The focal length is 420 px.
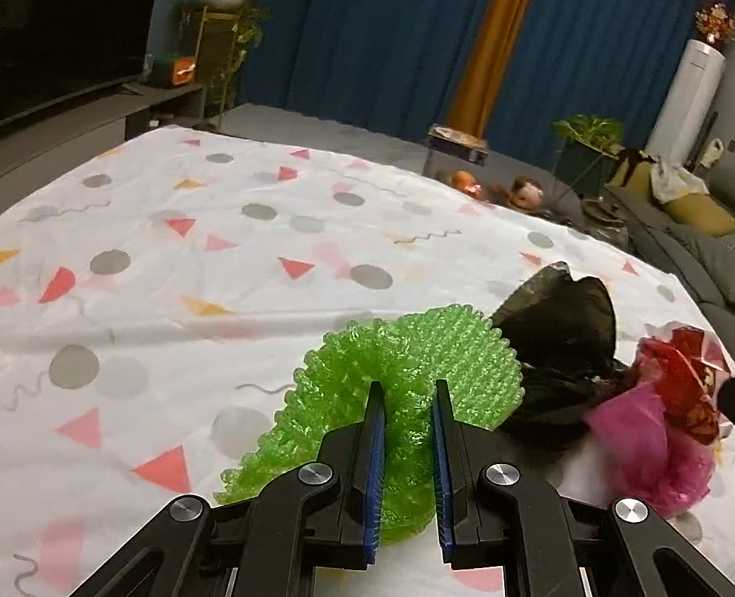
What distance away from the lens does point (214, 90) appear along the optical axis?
6.206ft

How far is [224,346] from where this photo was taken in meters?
0.22

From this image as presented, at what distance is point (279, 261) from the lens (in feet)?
0.97

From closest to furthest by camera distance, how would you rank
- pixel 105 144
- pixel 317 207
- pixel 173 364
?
pixel 173 364 → pixel 317 207 → pixel 105 144

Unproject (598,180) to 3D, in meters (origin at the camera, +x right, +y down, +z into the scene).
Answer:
(0.691, -0.358, 1.095)

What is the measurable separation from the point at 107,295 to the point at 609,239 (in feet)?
2.99

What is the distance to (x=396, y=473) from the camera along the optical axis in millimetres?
105

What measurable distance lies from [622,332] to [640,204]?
211.0 centimetres

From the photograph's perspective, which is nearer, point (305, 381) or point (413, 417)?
point (413, 417)

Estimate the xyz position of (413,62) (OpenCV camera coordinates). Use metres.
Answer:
(0.292, -1.665, 2.621)

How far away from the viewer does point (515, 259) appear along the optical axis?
0.39 m

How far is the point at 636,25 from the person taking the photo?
2.12 metres

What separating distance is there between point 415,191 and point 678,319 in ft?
1.13

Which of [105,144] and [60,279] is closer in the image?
[60,279]

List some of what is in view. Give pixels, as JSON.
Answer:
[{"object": "green mesh", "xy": [408, 363]}]

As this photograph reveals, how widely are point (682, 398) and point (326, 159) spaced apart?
17.18 inches

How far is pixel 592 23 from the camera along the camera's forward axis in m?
2.20

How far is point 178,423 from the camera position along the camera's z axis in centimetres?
17.5
